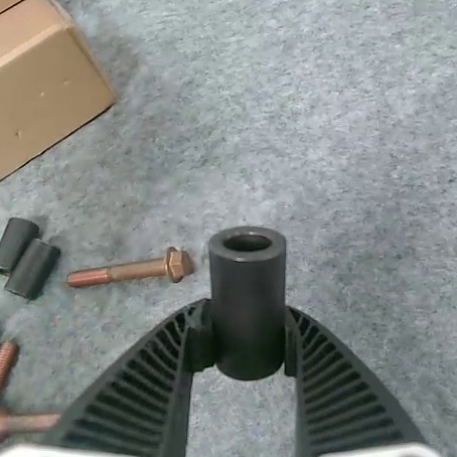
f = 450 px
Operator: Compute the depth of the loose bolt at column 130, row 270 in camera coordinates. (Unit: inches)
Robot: 10.3
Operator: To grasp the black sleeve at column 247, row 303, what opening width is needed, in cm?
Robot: 1.9
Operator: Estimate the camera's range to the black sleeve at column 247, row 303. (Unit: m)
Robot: 0.112
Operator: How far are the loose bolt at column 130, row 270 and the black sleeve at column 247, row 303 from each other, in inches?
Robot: 6.6
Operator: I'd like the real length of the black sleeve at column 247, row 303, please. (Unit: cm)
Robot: 4.2
